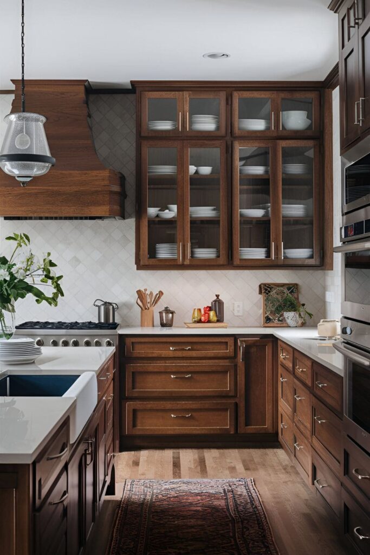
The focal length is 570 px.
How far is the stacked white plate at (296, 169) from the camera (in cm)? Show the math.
Edge pixels: (282, 169), (307, 169)
Actual size ~ 20.3 cm
Size in the image = 307 - 282 = 25 px
Distance = focal length * actual size / size in the image = 570 * 20.3 / 25 = 462.8 cm
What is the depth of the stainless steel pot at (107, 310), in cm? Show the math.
Edge pixels: (93, 305), (117, 305)
Actual size ~ 20.0 cm
Size in the image = 117 - 93 = 24 px
Distance = focal length * actual size / size in the image = 570 * 20.0 / 24 = 475.0 cm
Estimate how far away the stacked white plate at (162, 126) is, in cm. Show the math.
Edge pixels: (147, 125), (176, 125)
Actual size ~ 22.9 cm
Size in the image = 176 - 147 = 29 px
Distance = focal length * actual size / size in the image = 570 * 22.9 / 29 = 450.1 cm
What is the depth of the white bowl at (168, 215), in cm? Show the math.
Edge pixels: (157, 214), (176, 214)
Actual size ~ 15.0 cm
Size in the image = 176 - 157 = 19 px
Distance = focal length * actual size / size in the image = 570 * 15.0 / 19 = 450.0 cm
